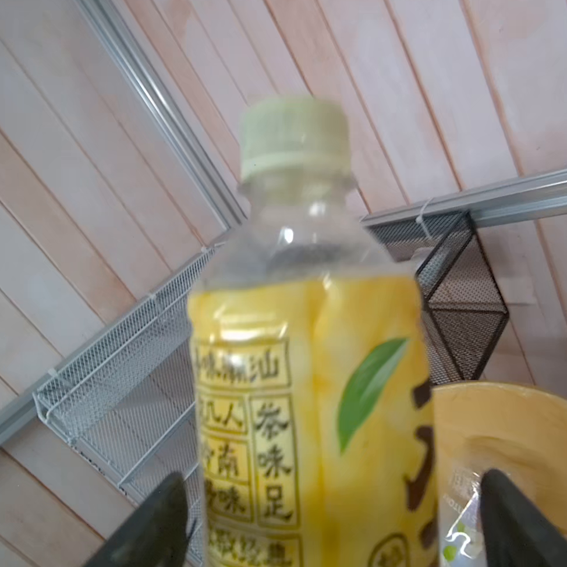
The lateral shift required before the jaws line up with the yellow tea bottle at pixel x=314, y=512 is 0.2 cm to the left.
